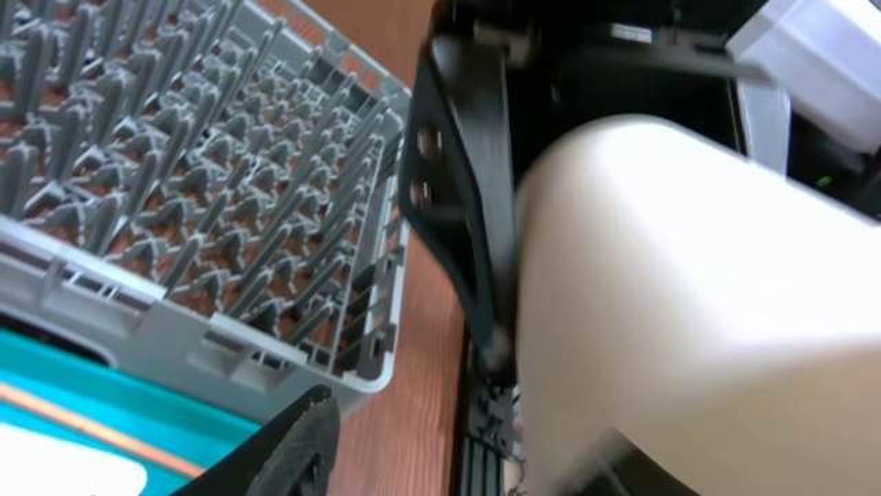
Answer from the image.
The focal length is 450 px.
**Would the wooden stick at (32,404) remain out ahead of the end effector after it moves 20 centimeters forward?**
no

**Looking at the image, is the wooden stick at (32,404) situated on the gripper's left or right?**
left

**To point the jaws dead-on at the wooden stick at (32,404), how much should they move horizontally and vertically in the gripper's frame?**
left: 24.7 centimeters / down: 12.9 centimeters

